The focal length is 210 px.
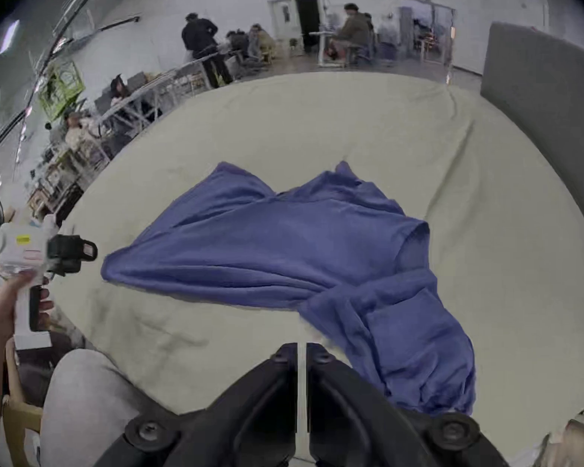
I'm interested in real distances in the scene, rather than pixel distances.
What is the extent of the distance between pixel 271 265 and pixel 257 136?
0.40 m

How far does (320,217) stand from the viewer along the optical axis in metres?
0.32

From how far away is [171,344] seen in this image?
23.7 cm

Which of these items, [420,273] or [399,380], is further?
[420,273]

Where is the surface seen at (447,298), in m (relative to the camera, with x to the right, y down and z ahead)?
(0.193, 0.077, 0.208)

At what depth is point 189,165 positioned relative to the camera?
51.1 centimetres

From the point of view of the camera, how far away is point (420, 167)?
354 mm

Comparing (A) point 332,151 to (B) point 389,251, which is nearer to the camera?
(B) point 389,251

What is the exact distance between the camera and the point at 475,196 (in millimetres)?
292

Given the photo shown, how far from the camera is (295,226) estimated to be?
315 mm

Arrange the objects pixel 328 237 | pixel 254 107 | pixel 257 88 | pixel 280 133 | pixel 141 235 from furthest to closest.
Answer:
pixel 257 88
pixel 254 107
pixel 280 133
pixel 141 235
pixel 328 237

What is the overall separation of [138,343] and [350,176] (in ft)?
1.47

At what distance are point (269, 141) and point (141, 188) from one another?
39.0cm

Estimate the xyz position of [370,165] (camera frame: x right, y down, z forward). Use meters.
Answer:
(0.149, -0.133, 0.376)

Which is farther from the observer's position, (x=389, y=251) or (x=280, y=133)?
(x=280, y=133)

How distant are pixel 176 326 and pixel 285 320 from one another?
0.16m

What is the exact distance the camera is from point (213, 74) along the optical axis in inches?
131.05

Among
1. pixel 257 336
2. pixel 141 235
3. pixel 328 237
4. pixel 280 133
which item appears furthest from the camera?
pixel 280 133

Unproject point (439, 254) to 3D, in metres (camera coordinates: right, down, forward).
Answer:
(0.203, 0.025, 0.245)

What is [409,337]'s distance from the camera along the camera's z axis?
19.2cm

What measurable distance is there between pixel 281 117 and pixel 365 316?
0.59m

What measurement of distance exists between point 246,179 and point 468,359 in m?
0.46

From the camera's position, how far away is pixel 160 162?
587 mm
